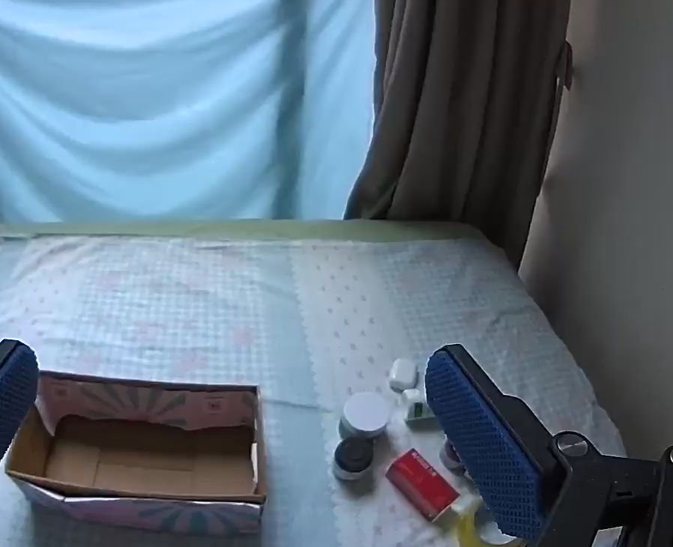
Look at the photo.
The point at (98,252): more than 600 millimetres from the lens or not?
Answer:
Yes.
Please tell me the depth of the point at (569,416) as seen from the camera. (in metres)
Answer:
Approx. 0.709 metres.
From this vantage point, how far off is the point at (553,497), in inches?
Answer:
Approx. 2.9 inches.
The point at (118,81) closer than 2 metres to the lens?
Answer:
Yes.
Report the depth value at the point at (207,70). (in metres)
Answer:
Approx. 1.021 metres.
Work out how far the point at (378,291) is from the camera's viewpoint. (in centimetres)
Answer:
Approx. 91.7 centimetres.
